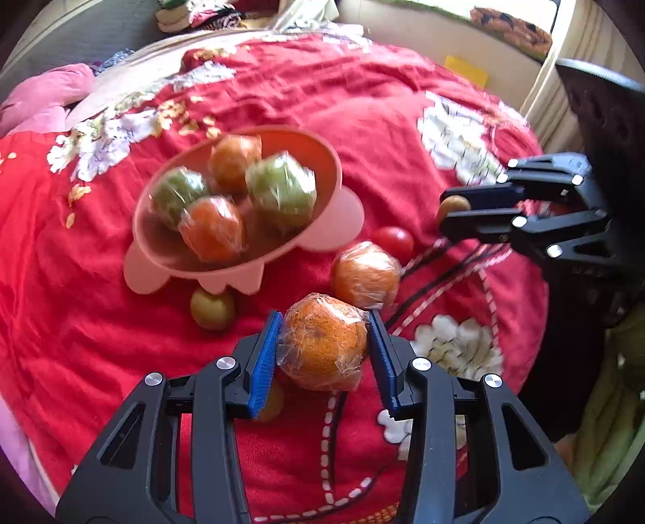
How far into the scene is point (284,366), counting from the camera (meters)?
0.097 m.

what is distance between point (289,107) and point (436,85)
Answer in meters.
0.286 m.

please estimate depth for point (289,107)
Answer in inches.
9.0 in.

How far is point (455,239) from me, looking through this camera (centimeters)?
13.6 cm.

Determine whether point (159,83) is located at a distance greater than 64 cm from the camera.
No.

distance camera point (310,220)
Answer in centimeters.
14.7 cm.

